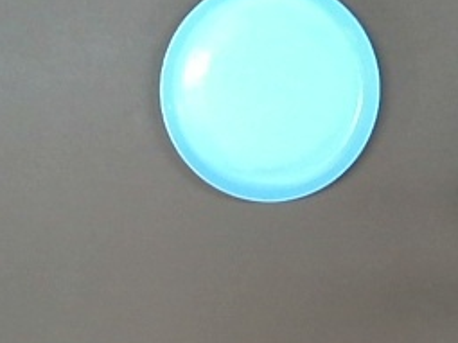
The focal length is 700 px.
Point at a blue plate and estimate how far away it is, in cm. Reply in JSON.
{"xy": [270, 76], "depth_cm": 59.4}
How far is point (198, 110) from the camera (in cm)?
60.1
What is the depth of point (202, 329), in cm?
65.2
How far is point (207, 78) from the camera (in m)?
0.594
